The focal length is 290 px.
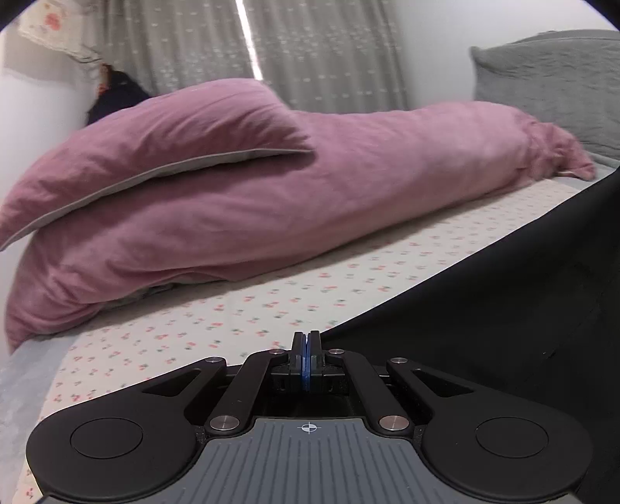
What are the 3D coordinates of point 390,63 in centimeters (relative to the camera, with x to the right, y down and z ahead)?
(64.7, -166.2, 184.9)

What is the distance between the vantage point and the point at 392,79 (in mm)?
1916

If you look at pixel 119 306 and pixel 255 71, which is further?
pixel 255 71

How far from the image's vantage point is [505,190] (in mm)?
562

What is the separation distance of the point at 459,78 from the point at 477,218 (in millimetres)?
1736

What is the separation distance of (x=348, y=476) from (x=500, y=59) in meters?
1.837

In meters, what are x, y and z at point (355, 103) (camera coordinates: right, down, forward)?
(0.345, -1.279, 1.963)

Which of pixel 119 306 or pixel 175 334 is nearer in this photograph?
pixel 175 334

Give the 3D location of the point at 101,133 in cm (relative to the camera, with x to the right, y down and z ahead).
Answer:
(-33.8, -22.0, 33.9)

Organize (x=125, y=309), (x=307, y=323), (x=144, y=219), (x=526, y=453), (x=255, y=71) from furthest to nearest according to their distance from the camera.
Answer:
(x=255, y=71) > (x=125, y=309) > (x=144, y=219) > (x=307, y=323) > (x=526, y=453)

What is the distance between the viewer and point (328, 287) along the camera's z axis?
14.41 inches

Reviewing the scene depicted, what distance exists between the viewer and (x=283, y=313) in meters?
0.336

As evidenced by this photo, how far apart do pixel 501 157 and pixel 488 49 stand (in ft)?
4.143

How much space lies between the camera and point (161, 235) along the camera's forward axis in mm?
366

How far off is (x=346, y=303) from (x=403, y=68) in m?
2.405

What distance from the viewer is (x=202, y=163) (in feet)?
1.265

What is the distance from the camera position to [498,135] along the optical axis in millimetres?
528

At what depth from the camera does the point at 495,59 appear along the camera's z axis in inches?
40.95

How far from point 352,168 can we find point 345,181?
27 mm

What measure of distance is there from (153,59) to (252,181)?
2068 millimetres

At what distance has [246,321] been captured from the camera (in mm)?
335

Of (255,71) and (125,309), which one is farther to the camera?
(255,71)

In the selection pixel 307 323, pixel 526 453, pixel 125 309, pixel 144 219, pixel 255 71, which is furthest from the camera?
pixel 255 71
